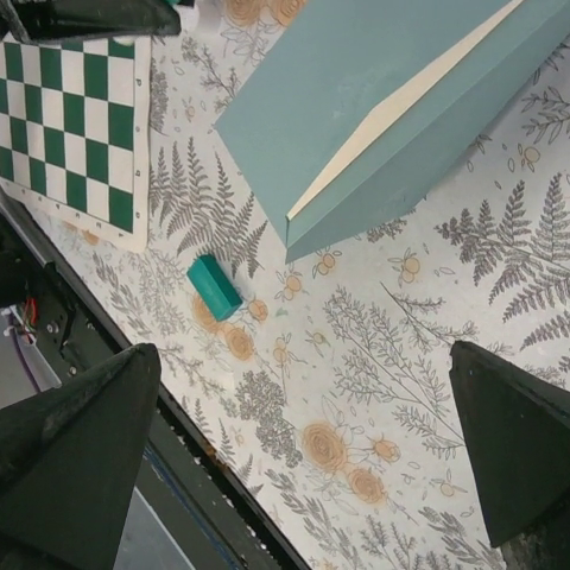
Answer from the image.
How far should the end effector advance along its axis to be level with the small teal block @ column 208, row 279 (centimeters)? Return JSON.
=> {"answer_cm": 18.6}
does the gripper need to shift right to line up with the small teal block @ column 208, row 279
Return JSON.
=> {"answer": false}
